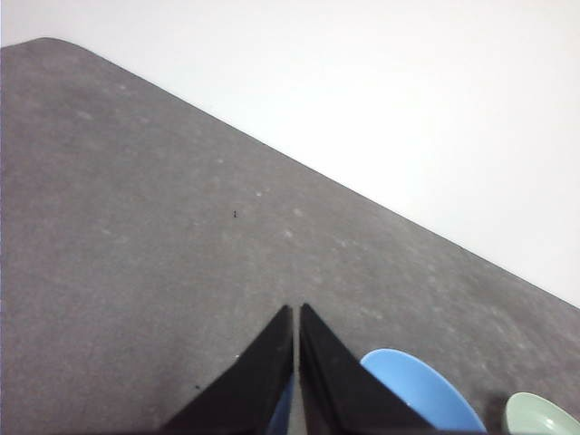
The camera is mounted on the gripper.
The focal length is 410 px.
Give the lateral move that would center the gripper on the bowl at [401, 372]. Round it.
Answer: Right: 9 cm
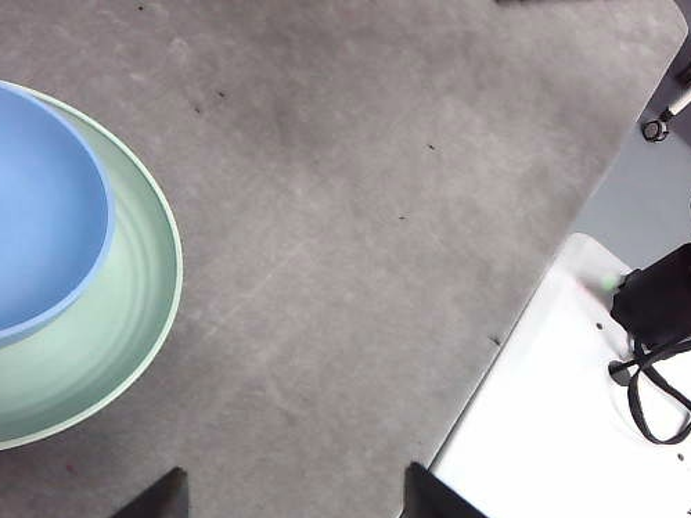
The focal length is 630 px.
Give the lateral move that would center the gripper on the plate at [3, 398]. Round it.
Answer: Left: 12 cm
